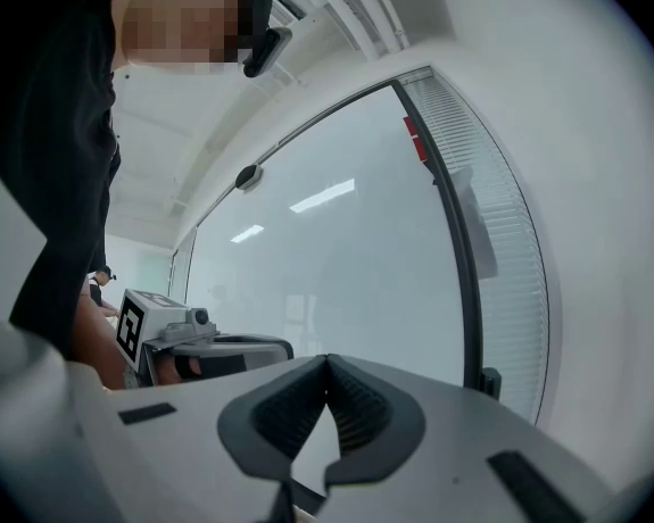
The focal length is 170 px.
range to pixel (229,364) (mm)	123
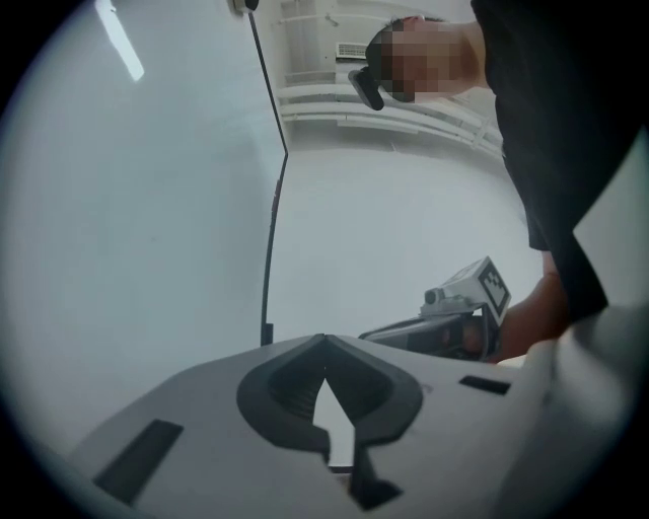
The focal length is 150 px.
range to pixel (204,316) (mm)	162
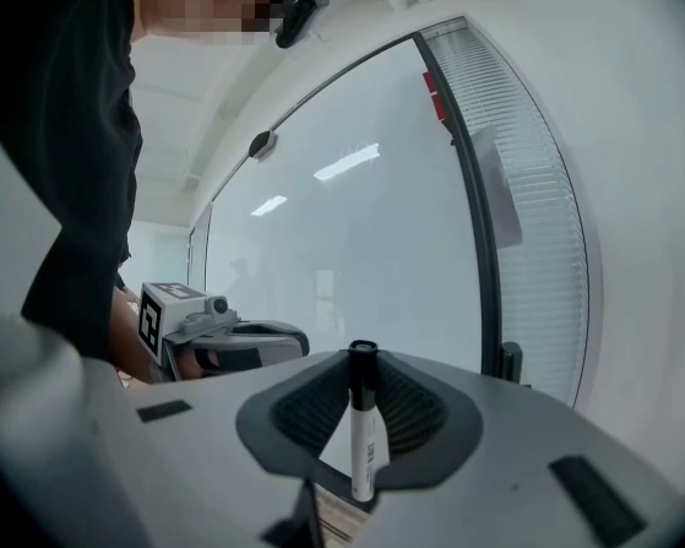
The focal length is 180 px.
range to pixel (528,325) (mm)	139
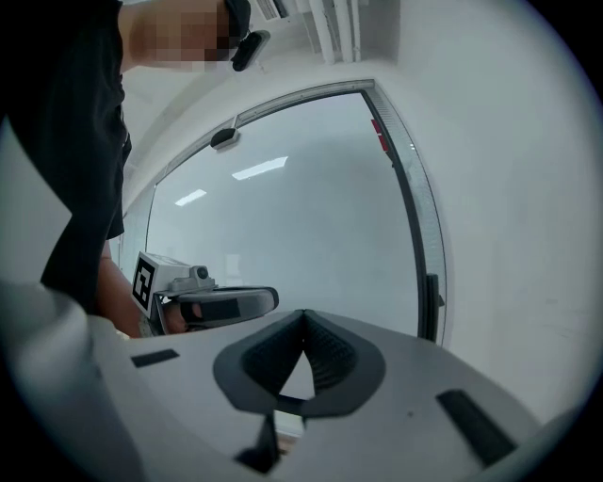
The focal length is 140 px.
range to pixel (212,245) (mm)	395
